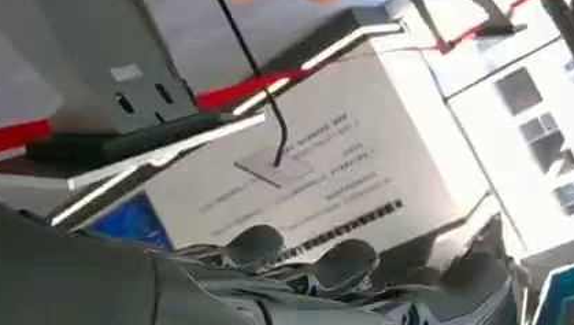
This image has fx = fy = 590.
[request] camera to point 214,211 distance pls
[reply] 5.6 m
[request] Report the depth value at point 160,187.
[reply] 5.8 m
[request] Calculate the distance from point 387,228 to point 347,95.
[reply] 1.2 m
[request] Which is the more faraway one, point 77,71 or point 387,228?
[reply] Point 387,228
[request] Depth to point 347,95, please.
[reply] 5.1 m
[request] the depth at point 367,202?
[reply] 5.1 m
